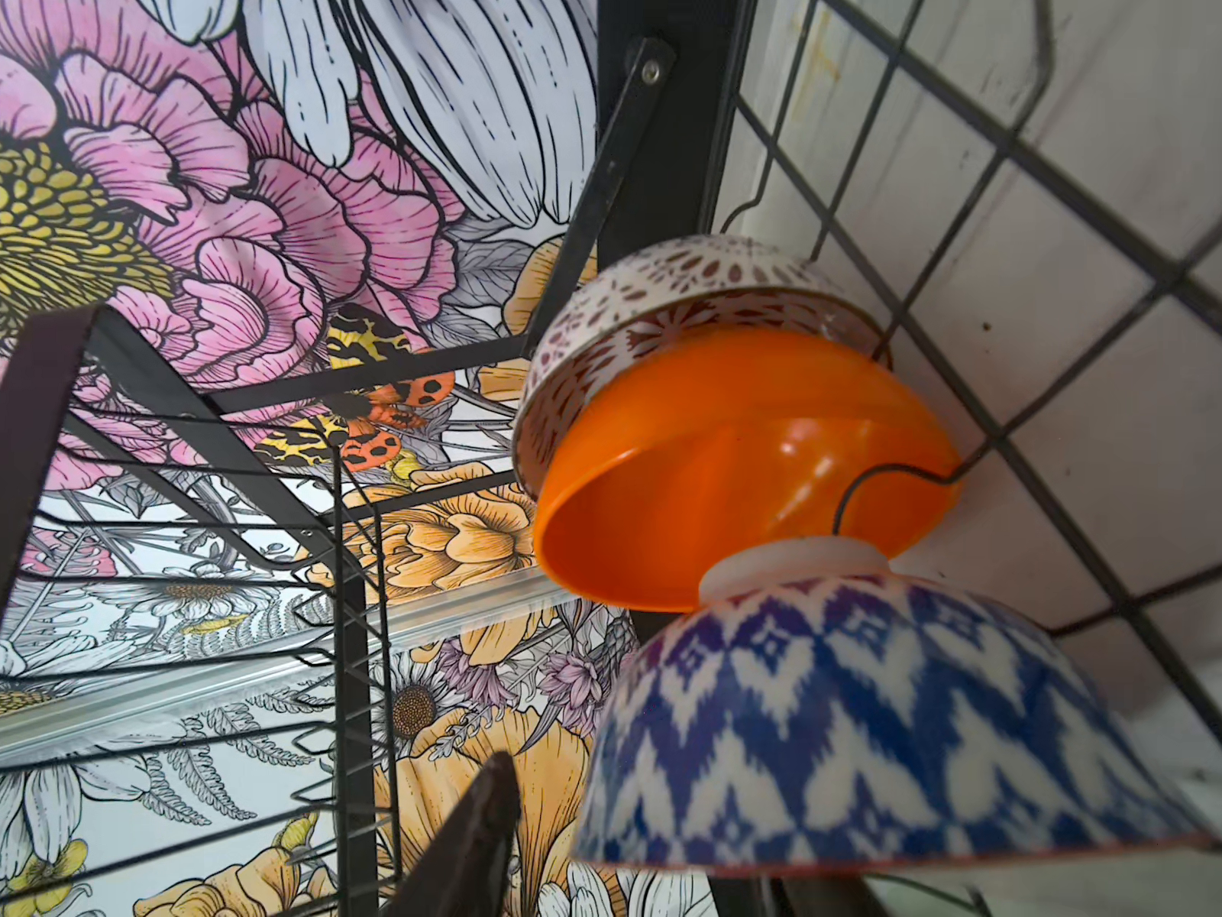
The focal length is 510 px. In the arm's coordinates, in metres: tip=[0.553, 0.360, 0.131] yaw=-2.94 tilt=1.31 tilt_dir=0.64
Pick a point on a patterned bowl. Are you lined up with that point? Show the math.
Patterned bowl: pixel (692, 281)
Where the gripper would land if lowered straight down: (623, 780)
Offset right in the picture ≈ -0.079 m (as if seen from straight overhead; perspective puts the point's pixel right of the landing spot)
Offset up in the picture ≈ 0.042 m
Picture right, in the arm's axes = (cos(yaw), sin(yaw)) = (cos(-2.94), sin(-2.94)) = (-0.980, -0.200)
Picture up, in the arm's axes = (-sin(yaw), cos(yaw)) = (0.200, -0.980)
Move = offset right * picture right + offset up * picture up = -0.079 * (-0.980, -0.200) + 0.042 * (0.200, -0.980) = (0.086, -0.025) m
Goal = tip + move = (0.553, 0.360) + (0.086, -0.025) = (0.639, 0.335) m
Length of the move = sqrt(0.086^2 + (-0.025)^2) = 0.090 m
Lined up (within 0.02 m)? 0.090 >= 0.02, so no
